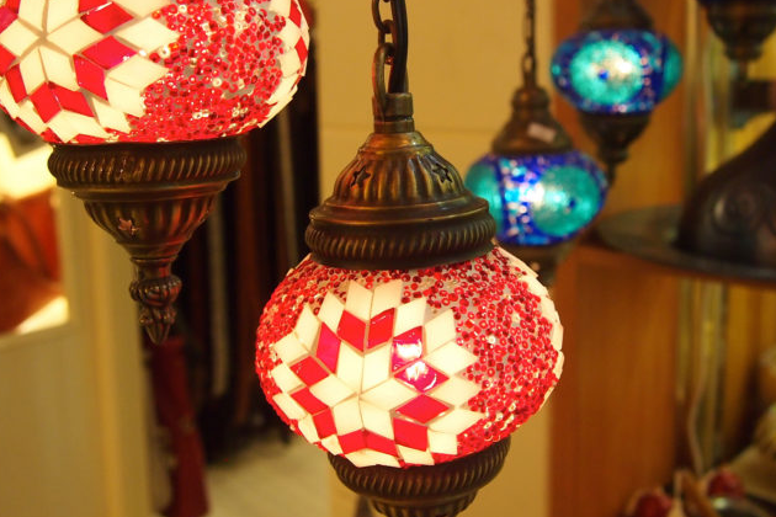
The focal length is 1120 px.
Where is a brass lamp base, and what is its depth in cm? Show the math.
Pixel: (149, 204)
Edges: (139, 145), (166, 335)
Apparent span = sqrt((166 - 139)^2 + (335 - 145)^2) = 192 px
Actual span ≈ 8.0 cm
Distance = focal length * actual span / apparent span = 1120 * 8.0 / 192 = 46.7 cm
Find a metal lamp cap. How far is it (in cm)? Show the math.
Pixel: (399, 209)
Edges: (311, 214), (485, 204)
Apparent span = sqrt((485 - 311)^2 + (214 - 204)^2) = 174 px
Actual span ≈ 6.9 cm
Distance = focal length * actual span / apparent span = 1120 * 6.9 / 174 = 44.4 cm
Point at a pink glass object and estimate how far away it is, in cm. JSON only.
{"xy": [142, 40], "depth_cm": 43.3}
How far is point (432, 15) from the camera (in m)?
1.145
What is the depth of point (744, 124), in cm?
119.1
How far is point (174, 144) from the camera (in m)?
0.460
